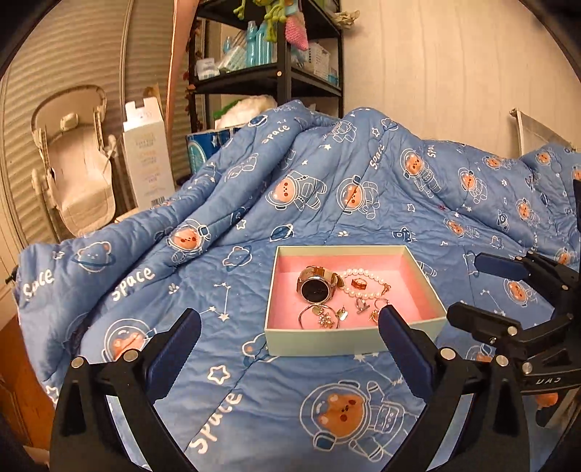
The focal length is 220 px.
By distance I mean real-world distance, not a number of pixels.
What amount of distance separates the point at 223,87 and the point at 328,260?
2.853ft

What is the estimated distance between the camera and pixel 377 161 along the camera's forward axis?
0.445 m

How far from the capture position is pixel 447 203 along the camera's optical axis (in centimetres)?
47.2

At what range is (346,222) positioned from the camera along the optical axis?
1.436 feet

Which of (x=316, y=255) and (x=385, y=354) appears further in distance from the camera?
(x=316, y=255)

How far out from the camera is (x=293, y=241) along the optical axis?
411 millimetres

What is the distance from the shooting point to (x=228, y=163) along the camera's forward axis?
46.6cm

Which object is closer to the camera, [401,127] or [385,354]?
[385,354]

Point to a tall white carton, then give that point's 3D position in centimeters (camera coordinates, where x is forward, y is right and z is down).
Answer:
(147, 160), at (45.3, -36.2, -21.4)

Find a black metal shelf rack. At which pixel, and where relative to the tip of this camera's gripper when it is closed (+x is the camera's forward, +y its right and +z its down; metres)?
(280, 73), offset (0.445, -0.033, -0.600)

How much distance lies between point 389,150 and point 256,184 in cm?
31.6

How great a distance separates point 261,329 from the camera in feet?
0.810

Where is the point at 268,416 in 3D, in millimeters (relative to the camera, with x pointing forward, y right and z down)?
(156, -19, 154)

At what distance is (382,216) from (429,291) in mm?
250

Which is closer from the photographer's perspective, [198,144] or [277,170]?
[277,170]

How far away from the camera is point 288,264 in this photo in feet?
1.089

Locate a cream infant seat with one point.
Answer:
(73,156)

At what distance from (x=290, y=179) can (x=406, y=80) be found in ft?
3.983

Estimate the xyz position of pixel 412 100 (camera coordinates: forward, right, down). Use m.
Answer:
(0.971, 0.729, -0.861)

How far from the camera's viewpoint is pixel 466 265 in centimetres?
32.4
